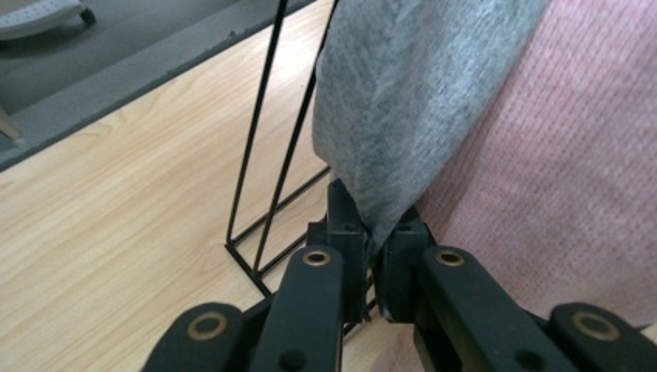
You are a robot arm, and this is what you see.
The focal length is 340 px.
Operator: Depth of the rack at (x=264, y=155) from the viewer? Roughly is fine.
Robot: About 27 cm.
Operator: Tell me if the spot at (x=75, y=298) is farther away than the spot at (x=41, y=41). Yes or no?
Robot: No.
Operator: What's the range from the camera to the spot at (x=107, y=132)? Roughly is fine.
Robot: About 29 cm.
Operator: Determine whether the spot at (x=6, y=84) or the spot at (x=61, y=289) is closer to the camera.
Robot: The spot at (x=61, y=289).
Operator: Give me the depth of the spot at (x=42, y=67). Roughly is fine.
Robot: About 127 cm.
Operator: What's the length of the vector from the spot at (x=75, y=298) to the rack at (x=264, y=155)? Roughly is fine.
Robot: About 16 cm.
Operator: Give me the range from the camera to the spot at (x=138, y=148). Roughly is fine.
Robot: About 28 cm.
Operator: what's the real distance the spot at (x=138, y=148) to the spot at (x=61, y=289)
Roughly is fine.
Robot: About 12 cm.
